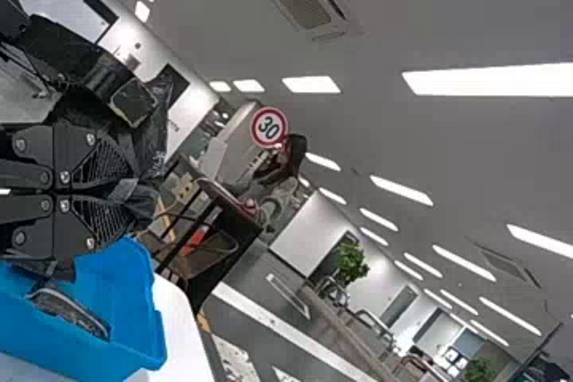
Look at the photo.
What's the round red-rimmed sign at <268, 126>'s width? The round red-rimmed sign at <268, 126>: about 1.4 feet.
Figure out whether the round red-rimmed sign at <268, 126> or the dark package at <72, 311> is nearer the camera. Should be the dark package.
